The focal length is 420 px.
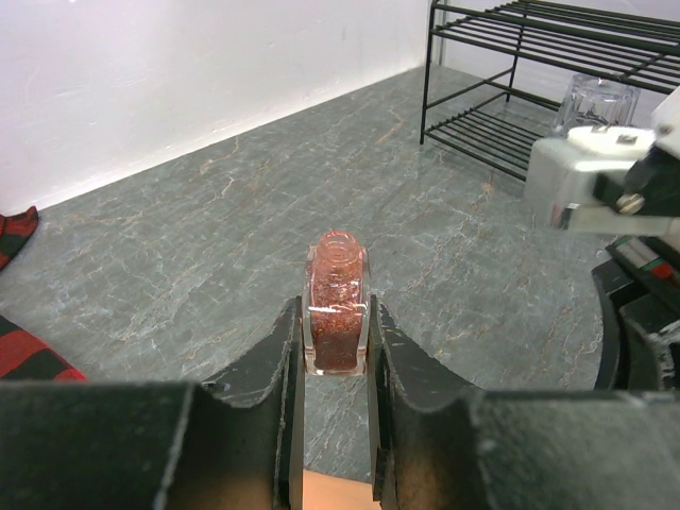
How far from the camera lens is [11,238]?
17.61 inches

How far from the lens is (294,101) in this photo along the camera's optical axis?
0.683 m

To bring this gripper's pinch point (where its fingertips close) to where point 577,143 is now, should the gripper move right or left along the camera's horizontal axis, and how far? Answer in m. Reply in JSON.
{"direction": "right", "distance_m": 0.077}

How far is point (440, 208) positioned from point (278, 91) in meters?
0.359

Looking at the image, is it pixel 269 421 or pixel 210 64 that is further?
pixel 210 64

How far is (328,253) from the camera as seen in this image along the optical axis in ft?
0.421

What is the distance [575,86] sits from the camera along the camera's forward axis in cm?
44.9

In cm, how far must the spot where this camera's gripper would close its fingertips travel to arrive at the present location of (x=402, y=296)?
22.5

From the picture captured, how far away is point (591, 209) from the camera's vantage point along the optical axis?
0.128 m

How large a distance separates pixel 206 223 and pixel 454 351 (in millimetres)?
296

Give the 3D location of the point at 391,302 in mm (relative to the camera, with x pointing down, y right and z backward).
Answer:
(40, 40, -365)

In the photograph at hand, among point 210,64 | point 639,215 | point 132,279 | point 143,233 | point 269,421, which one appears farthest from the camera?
point 210,64

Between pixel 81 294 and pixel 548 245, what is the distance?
45.3cm

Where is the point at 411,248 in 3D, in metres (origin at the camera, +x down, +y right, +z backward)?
(-0.008, 0.065, -0.414)

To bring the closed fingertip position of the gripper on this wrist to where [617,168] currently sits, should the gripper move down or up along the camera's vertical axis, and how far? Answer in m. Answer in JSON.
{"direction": "up", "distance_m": 0.044}

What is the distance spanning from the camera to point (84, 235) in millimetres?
459

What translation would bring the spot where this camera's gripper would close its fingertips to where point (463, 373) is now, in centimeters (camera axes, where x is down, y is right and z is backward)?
(6.9, 9.0, -16.0)

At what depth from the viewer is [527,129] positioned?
0.573 meters

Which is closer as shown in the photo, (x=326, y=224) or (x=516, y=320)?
(x=516, y=320)

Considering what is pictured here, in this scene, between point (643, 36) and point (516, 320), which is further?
point (643, 36)

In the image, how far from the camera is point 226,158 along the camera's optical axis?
1.858 feet

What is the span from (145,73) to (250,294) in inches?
13.75

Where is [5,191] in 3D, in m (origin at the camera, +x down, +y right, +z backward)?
(-0.077, -0.405, -0.490)

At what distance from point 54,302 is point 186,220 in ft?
0.491

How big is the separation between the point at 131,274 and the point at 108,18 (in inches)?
12.07

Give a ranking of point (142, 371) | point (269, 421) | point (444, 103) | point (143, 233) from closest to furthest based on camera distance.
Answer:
point (269, 421) → point (142, 371) → point (143, 233) → point (444, 103)

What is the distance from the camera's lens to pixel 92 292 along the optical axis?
0.394 meters
